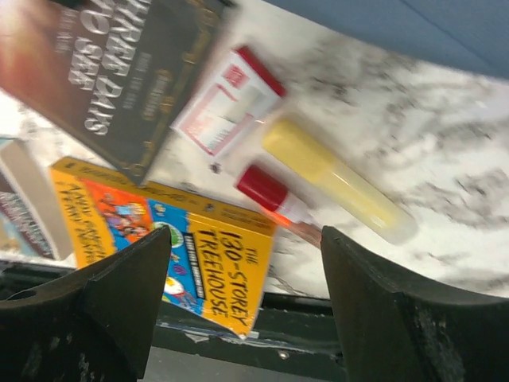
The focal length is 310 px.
Input: Does the direction the gripper faces take it within 20 mm of the red pen? Return a boolean.
Output: False
Input: How far do the arm's fingertips sit from the bag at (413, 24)?
Output: About 129 mm
Input: 100 mm forward along the gripper axis — would that still leave it short of the small red-and-white eraser box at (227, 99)? Return a boolean.
Output: False
Input: Left or right: where is the dark book relative to the jaws?
Output: Left
Input: Along the approach vector, what's the offset from the TCP to the red pen?
Output: About 55 mm
Input: Quick one: lateral offset from the jaws to the yellow highlighter?
Output: Right 54 mm
Input: How far ahead, along the approach direction, is the dark book from the gripper fingers?
Output: About 105 mm
